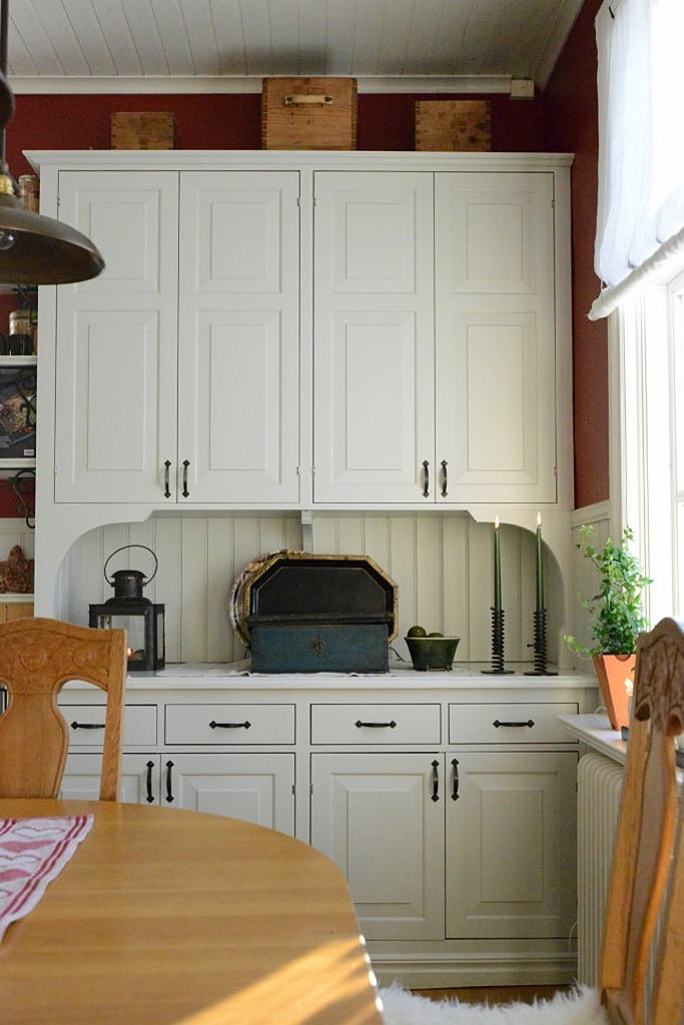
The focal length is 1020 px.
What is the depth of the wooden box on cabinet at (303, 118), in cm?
341.0
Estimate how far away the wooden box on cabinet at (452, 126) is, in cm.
346.5
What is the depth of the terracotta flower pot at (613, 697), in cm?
248.8
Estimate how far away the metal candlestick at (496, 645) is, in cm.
324.8
